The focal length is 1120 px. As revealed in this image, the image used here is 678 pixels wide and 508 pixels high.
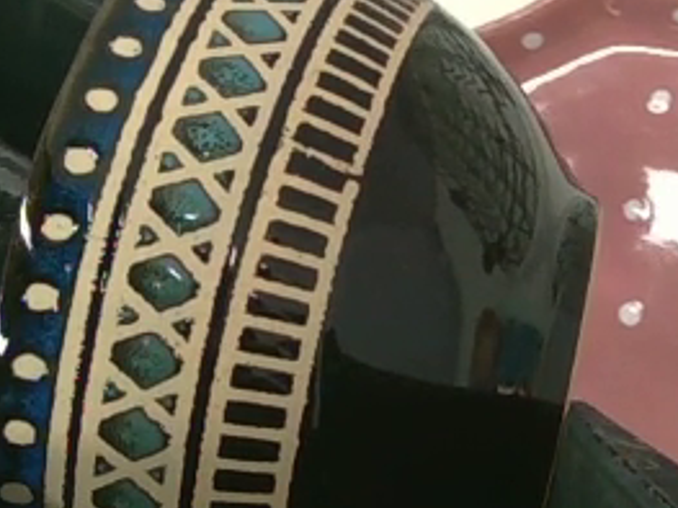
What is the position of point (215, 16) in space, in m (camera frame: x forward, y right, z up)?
(0.126, -0.014, 0.026)

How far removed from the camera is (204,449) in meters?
0.112

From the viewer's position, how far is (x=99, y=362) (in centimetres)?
11.1

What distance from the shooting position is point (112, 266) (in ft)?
0.367

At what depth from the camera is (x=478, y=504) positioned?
0.129 metres

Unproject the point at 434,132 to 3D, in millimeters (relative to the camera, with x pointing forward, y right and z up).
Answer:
(126, 11, 13)

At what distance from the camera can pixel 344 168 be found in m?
0.117

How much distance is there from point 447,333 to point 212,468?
1.16 inches

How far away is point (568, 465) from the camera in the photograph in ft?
0.407

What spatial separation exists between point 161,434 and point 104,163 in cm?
2.8

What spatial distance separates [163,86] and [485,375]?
48 mm

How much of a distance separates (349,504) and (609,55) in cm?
25.3

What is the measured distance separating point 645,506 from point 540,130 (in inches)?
2.25

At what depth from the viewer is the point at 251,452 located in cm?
11.3

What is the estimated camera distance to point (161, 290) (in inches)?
4.38

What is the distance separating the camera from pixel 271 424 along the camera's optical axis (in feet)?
0.369

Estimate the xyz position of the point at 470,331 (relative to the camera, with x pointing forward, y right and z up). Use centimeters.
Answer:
(12.5, 1.4, -0.9)
